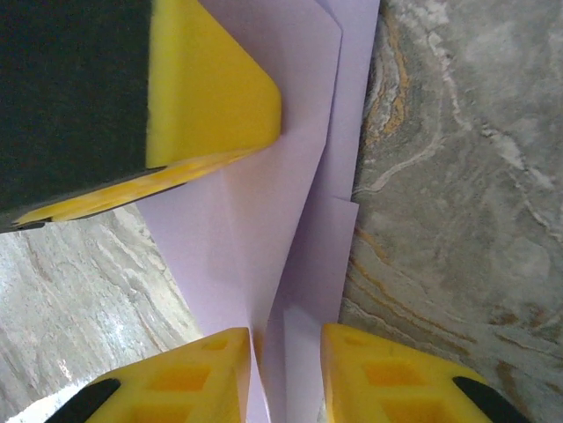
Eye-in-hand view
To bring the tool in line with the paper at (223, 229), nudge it left.
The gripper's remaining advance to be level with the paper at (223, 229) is 0.032 meters.
